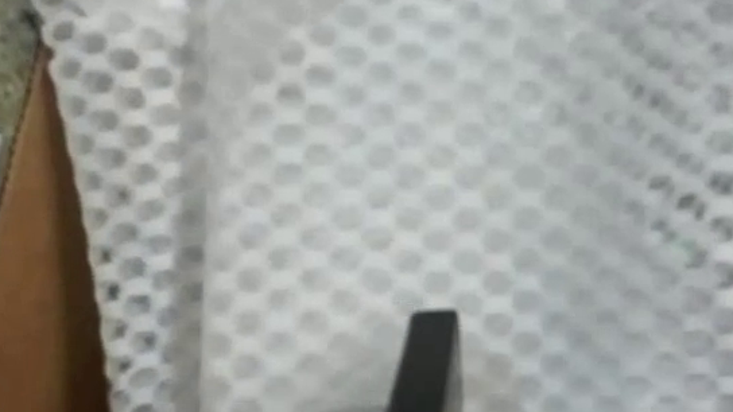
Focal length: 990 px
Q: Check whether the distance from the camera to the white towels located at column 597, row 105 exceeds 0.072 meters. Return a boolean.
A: true
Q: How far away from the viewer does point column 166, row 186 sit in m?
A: 0.179 meters
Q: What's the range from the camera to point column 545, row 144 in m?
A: 0.161 meters
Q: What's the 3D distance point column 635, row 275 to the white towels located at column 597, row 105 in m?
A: 0.029 meters
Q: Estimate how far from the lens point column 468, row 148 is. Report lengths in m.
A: 0.164 meters
